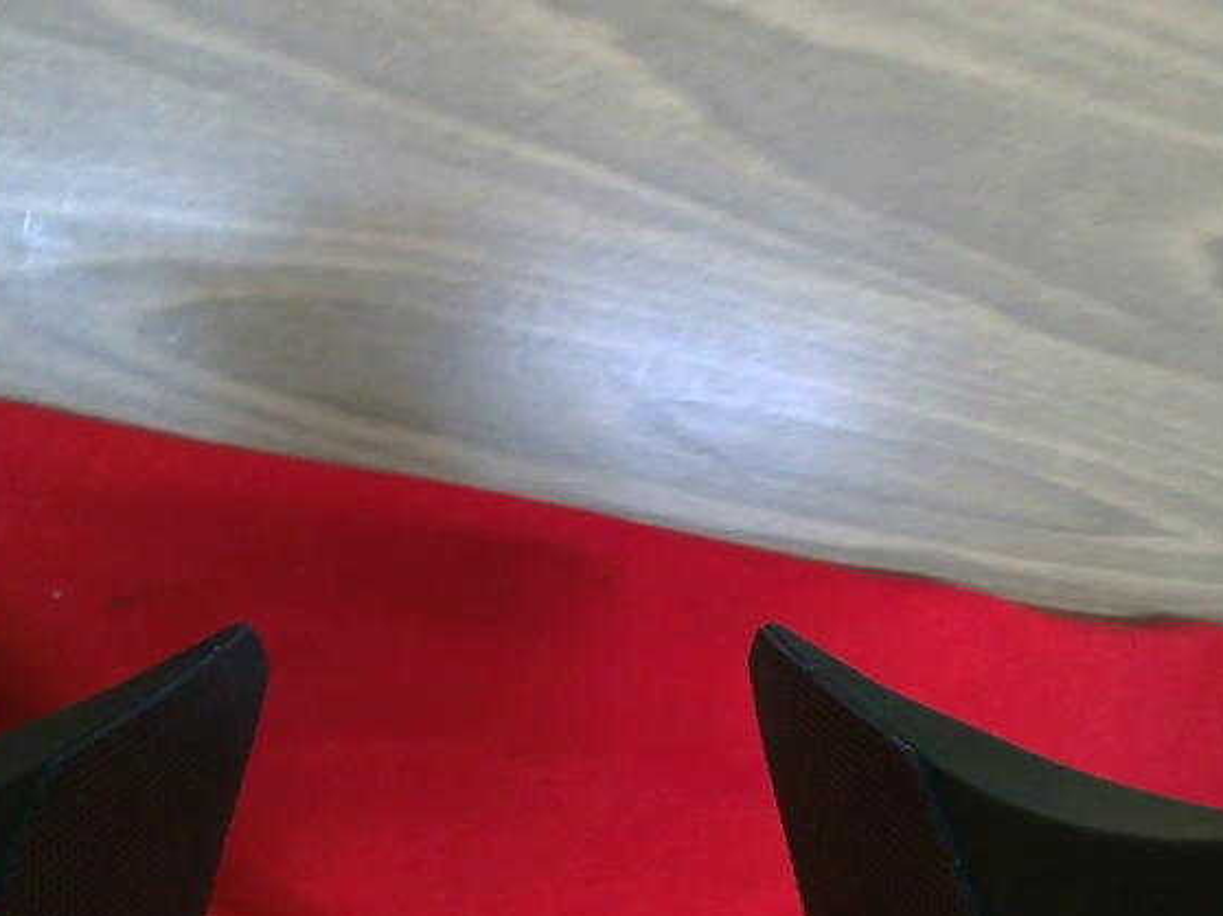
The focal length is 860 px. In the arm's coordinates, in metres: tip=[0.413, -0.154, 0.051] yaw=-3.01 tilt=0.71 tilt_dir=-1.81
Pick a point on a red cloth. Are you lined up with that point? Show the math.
Red cloth: at (505, 842)
Where the gripper would land, going straight down: (462, 593)
Gap right in the picture ≈ 0.008 m
Gap up in the picture ≈ -0.061 m
Picture right, in the arm's axes = (cos(yaw), sin(yaw)) = (cos(-3.01), sin(-3.01)) = (-0.991, -0.131)
Picture up, in the arm's axes = (-sin(yaw), cos(yaw)) = (0.131, -0.991)
Move = gap right × picture right + gap up × picture up = 0.008 × (-0.991, -0.131) + (-0.061) × (0.131, -0.991) = (-0.016, 0.059) m
New position = tip + move = (0.413, -0.154) + (-0.016, 0.059) = (0.397, -0.095) m
Distance to move = √((-0.016)² + 0.059²) = 0.061 m
Lined up (within 0.02 m)? 0.061 ≥ 0.02, so no
